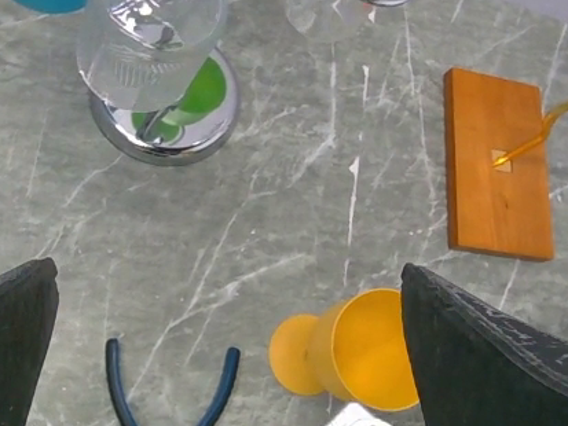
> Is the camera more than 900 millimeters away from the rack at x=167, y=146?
no
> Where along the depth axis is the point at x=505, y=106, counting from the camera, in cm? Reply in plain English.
Along the camera's viewing axis, the point at x=505, y=106 is 70.2 centimeters out.
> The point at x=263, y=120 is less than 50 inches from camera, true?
yes
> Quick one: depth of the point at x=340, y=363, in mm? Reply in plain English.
Measured from the camera, the point at x=340, y=363 is 501 millimeters away.
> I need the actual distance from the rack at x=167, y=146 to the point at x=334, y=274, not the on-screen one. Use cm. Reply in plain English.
Going straight from the rack at x=167, y=146 to the point at x=334, y=274 covers 20.8 centimeters.
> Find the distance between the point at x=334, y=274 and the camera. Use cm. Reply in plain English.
The camera sees the point at x=334, y=274 at a depth of 59.9 centimeters.
